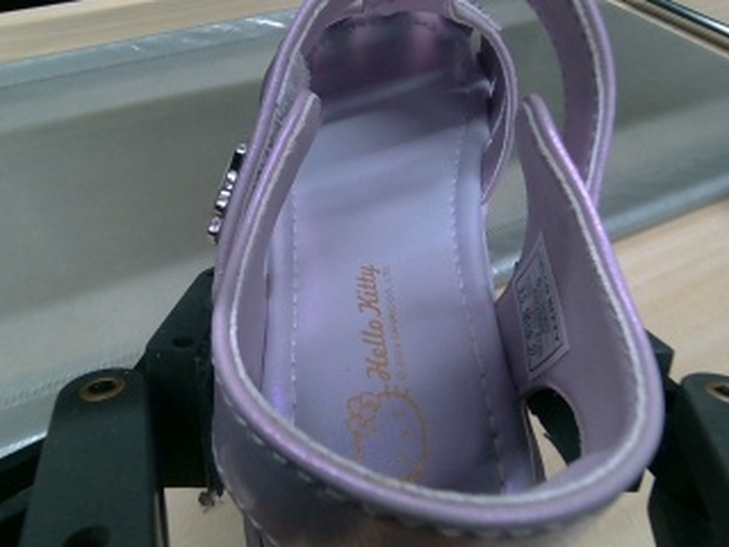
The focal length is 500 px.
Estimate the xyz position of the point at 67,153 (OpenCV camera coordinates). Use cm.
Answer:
(-15.1, -6.1, 24.3)

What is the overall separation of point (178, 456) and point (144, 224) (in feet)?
0.528

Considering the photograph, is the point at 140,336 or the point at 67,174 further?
the point at 67,174

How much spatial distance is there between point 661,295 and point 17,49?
40.1 centimetres

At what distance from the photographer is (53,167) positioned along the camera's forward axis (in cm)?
23.5

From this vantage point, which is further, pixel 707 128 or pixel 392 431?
pixel 707 128

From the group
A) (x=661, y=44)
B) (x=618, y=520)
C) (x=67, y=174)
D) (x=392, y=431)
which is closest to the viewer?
(x=392, y=431)

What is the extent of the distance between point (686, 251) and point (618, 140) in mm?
75

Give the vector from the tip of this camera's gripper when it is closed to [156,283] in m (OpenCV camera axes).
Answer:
(-0.086, -0.004, 0.076)

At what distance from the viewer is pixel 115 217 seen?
0.214 metres

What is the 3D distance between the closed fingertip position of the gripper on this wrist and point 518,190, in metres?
0.141

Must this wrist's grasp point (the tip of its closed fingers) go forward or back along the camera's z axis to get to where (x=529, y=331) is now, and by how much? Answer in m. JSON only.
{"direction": "back", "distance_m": 0.026}

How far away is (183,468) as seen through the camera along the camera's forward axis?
0.243 feet

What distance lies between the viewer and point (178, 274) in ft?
0.634

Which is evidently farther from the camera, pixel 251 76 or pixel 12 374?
pixel 251 76

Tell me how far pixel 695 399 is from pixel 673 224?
0.610ft

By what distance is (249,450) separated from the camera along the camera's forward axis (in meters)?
0.060

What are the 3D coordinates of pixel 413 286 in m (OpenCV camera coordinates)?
(0.010, 0.003, 0.105)

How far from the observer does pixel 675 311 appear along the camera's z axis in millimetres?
192

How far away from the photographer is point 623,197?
224 millimetres

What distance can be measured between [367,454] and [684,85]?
0.316 m

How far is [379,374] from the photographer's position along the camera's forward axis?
93 mm

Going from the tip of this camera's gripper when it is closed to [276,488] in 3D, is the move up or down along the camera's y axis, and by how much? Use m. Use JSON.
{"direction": "down", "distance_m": 0.018}

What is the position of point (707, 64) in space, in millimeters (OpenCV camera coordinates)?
(213, -130, 315)

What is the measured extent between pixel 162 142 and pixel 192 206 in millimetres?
56

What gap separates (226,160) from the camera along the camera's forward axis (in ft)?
0.792

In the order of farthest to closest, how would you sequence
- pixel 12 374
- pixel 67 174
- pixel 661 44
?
1. pixel 661 44
2. pixel 67 174
3. pixel 12 374
